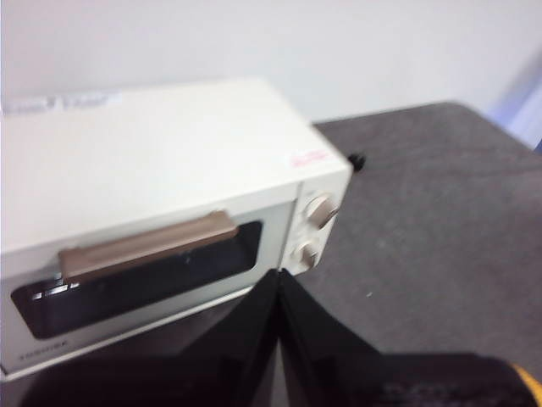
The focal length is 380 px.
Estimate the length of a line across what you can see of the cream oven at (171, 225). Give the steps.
True size ≈ 26.8 cm
Edges: (159, 87), (180, 316)
Apparent size = √((180 - 159)² + (316 - 87)²) = 230 px
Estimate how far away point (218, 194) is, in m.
0.339
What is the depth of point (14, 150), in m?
0.343
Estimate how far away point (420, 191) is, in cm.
72.5
